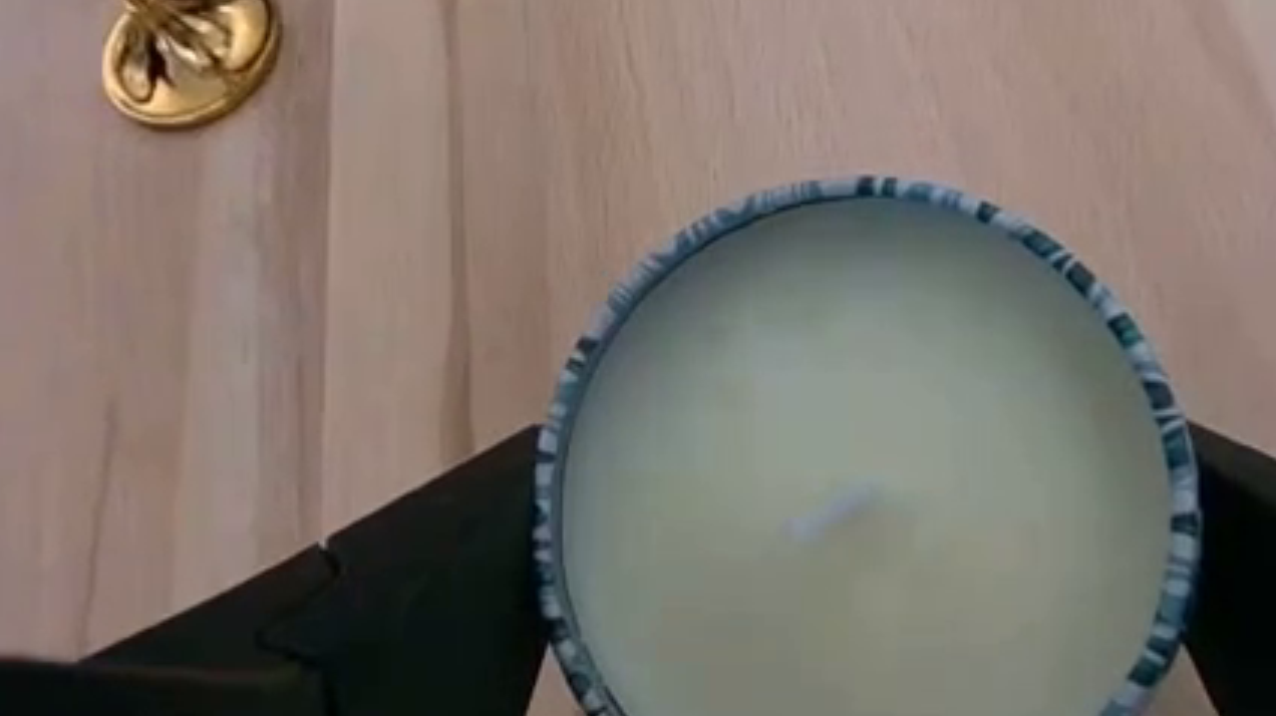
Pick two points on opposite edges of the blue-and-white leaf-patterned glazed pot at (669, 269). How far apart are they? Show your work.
Actual size ≈ 6.0 cm
Edge pixels: (537, 500), (1196, 500)
Size in the image = 1196 - 537 = 659 px
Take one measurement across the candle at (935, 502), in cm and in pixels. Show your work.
Actual size ≈ 6.0 cm
Edge pixels: (543, 502), (1193, 502)
Size in the image = 1193 - 543 = 650 px
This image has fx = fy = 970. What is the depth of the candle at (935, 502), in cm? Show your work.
Distance = focal length * actual size / size in the image = 970 * 6.0 / 650 = 9.0 cm
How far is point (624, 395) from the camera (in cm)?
9.8
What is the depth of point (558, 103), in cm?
15.1
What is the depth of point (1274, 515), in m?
0.081
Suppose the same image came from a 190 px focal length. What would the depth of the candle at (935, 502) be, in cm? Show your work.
Distance = focal length * actual size / size in the image = 190 * 6.0 / 650 = 1.8 cm
